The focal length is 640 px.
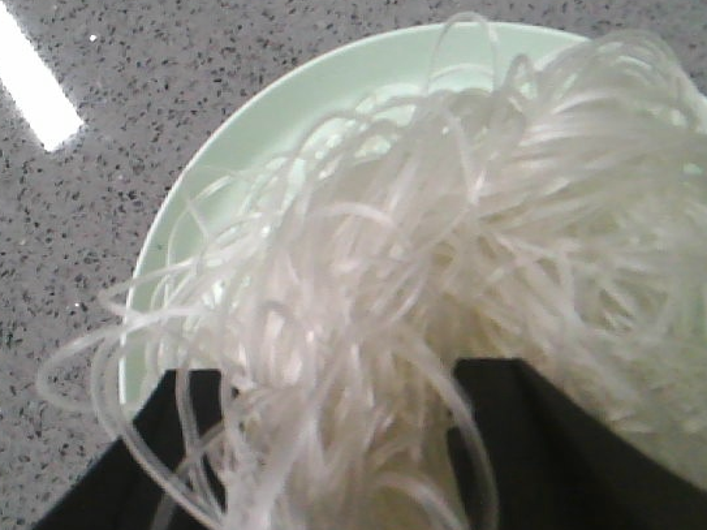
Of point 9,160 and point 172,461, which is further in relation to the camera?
point 9,160

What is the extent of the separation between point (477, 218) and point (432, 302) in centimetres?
1.8

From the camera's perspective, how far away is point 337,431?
9.4cm

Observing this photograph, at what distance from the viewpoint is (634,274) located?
121 millimetres

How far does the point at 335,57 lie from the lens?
192mm

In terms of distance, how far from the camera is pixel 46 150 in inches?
8.81

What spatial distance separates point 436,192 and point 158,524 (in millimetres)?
69

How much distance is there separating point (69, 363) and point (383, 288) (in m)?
0.14

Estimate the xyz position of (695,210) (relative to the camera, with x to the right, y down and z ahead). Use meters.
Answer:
(0.066, -0.011, 0.128)

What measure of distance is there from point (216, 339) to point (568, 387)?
63mm

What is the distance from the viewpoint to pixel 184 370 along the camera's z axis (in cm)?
10.4

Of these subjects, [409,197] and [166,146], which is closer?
[409,197]

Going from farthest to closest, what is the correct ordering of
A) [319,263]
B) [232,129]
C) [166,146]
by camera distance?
[166,146] > [232,129] > [319,263]

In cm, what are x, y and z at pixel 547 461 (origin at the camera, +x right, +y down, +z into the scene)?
(2.6, 2.6, 8.9)

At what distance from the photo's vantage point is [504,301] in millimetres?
113

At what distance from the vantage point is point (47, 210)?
219 millimetres

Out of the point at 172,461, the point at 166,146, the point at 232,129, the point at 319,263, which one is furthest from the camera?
the point at 166,146

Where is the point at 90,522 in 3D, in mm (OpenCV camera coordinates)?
(-30, 30, 75)

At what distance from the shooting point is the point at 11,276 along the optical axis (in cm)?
21.5

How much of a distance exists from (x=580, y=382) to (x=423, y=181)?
0.143 ft

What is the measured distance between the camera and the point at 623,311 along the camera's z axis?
0.391 ft

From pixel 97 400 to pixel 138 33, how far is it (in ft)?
0.42

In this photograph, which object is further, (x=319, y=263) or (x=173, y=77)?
(x=173, y=77)
